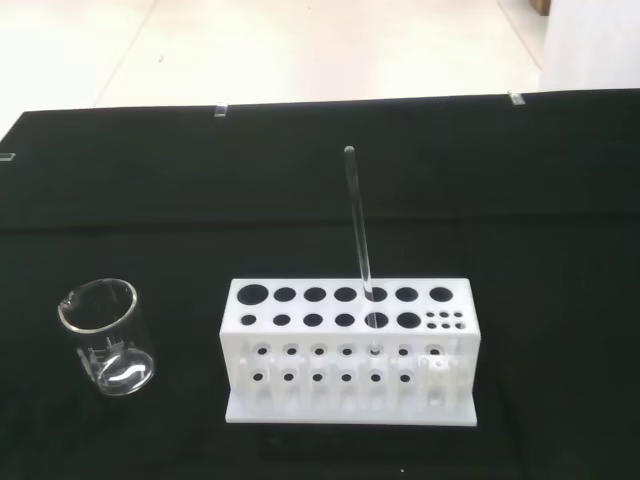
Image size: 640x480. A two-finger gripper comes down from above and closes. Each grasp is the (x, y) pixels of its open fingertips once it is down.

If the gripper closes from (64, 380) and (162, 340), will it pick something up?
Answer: No

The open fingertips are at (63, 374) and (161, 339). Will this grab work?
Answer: No

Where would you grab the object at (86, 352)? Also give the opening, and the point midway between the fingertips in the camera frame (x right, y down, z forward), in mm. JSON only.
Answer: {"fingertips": [[56, 345], [153, 307]], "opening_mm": 90, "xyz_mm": [-204, 80, 579]}

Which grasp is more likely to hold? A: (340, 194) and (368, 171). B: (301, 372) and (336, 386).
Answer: A

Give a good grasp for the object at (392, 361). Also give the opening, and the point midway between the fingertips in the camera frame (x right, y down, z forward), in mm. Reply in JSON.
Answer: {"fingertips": [[331, 160], [342, 226]], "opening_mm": 89, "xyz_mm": [10, -38, 473]}

